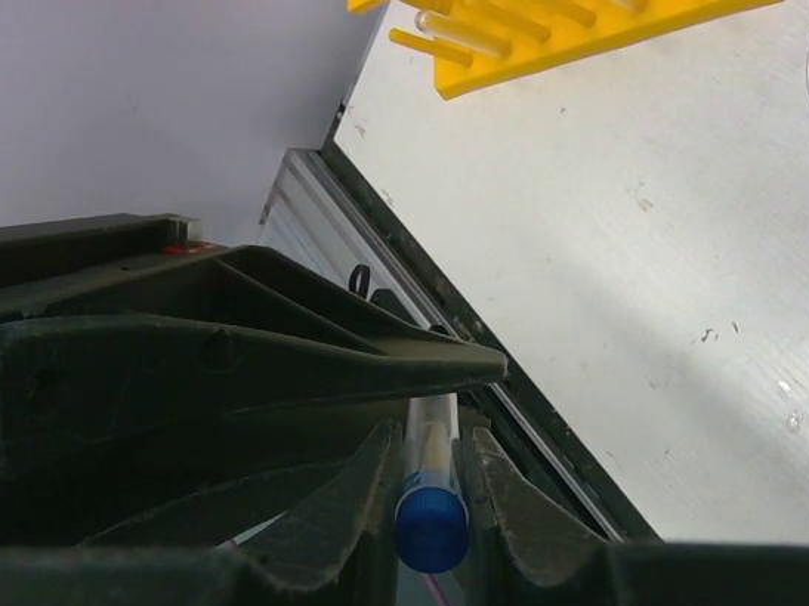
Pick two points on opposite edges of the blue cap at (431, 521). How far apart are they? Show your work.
Real span ≈ 1.4 cm
Edge pixels: (431, 487), (431, 572)
Span in the image = 572 - 487 = 85 px
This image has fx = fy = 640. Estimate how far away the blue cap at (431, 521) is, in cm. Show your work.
Distance from the camera = focal length * real span / span in the image = 640 * 1.4 / 85 = 10.5 cm
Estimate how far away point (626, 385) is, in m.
0.393
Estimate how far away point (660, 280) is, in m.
0.371
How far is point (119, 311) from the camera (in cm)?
12.3
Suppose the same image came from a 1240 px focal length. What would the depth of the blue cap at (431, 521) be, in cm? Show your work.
Distance from the camera = focal length * real span / span in the image = 1240 * 1.4 / 85 = 20.4 cm
